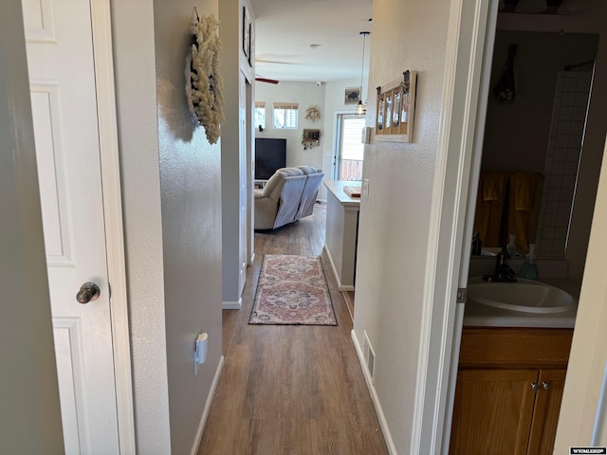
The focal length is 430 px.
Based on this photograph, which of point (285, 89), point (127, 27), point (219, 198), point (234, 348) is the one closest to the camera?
point (127, 27)

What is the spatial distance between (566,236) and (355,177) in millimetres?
7105

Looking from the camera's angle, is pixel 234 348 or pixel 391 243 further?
pixel 234 348

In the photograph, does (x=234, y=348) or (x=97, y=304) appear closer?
(x=97, y=304)

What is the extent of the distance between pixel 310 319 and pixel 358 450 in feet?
4.83

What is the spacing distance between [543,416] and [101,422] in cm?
165

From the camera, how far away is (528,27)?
1854mm

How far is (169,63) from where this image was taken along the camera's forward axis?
1383mm

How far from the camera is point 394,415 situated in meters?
1.93

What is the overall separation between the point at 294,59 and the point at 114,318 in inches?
235

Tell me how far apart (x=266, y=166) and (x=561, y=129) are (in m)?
7.84

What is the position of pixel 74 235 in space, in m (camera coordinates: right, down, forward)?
(-0.72, 0.03, 1.34)

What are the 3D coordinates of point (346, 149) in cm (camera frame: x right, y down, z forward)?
(92, -167, 910)

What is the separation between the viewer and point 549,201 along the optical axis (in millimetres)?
2012

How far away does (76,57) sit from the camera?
124 cm

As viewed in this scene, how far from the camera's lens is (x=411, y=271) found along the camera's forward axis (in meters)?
1.72

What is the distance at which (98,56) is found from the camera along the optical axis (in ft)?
4.08

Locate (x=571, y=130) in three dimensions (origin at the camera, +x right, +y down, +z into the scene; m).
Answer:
(1.22, -0.44, 1.94)

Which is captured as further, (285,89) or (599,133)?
(285,89)

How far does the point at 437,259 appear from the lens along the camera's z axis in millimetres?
1437

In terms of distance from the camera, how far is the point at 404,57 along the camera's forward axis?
1920 mm

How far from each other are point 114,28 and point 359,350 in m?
2.31

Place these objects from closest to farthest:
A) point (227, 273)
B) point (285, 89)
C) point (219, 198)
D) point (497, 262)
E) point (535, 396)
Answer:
point (535, 396), point (497, 262), point (219, 198), point (227, 273), point (285, 89)
